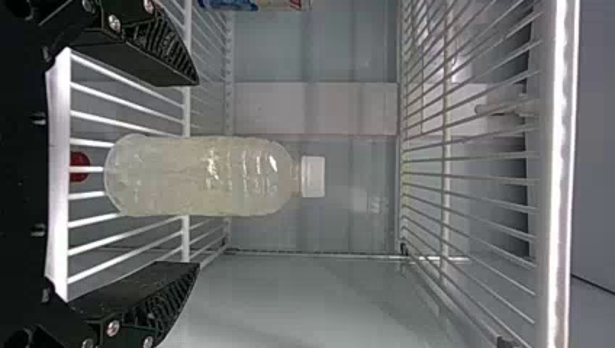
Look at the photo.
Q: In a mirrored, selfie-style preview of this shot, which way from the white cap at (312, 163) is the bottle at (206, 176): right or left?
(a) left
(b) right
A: b
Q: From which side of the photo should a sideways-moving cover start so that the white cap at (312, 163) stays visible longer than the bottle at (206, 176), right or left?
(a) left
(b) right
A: a
